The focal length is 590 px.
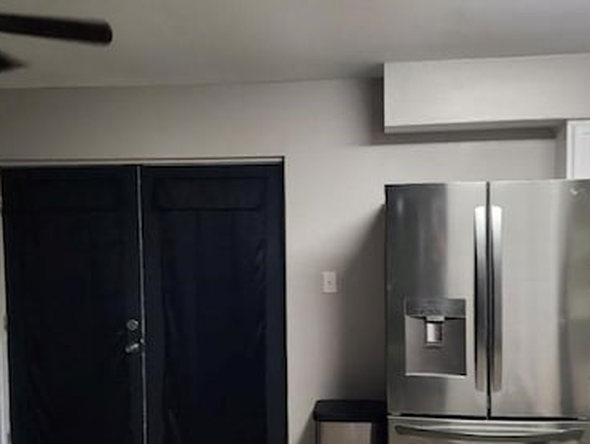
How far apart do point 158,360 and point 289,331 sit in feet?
2.75

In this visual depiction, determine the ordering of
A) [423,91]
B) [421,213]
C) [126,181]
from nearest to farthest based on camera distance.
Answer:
[421,213]
[423,91]
[126,181]

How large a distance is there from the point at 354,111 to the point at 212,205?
39.8 inches

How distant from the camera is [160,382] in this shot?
3.61m

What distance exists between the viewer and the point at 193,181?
3668 millimetres

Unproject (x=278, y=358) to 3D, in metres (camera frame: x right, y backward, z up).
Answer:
(-0.10, -3.55, -0.83)

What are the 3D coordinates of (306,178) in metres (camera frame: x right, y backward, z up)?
(0.07, -3.53, 0.25)

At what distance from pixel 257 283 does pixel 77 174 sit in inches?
51.2

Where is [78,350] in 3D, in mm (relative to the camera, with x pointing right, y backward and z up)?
(-1339, -3683, -803)

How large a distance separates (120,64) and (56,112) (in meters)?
0.72

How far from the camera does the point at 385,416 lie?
10.1ft

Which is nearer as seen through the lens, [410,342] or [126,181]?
[410,342]

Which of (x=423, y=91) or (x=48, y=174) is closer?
(x=423, y=91)

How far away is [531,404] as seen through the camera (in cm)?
253

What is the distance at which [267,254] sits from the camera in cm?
360

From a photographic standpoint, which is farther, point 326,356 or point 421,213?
point 326,356

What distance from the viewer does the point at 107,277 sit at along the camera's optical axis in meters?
3.70

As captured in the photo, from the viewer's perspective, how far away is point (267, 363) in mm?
3551

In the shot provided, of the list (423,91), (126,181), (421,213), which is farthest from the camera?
(126,181)

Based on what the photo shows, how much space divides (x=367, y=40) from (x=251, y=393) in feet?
6.87

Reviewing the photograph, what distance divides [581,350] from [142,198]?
2.58 meters

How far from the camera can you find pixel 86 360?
145 inches

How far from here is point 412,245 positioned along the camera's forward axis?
2670mm
